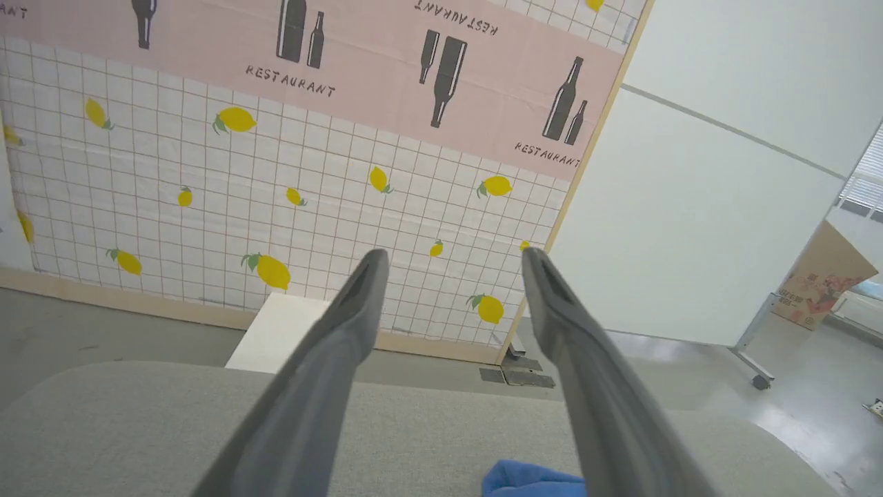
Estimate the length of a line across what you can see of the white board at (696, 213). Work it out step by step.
Real span: about 78.7 cm
Endpoints: (645, 334), (732, 133)
Apparent span = sqrt((732 - 645)^2 + (334 - 133)^2) = 219 px
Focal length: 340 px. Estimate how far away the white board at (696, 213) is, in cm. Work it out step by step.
Depth = focal length * real span / apparent span = 340 * 78.7 / 219 = 122.2 cm
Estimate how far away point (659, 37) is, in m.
0.898
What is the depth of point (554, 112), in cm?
77.9
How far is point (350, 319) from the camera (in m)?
0.080
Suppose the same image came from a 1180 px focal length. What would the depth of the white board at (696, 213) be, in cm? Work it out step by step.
Depth = focal length * real span / apparent span = 1180 * 78.7 / 219 = 424.0 cm
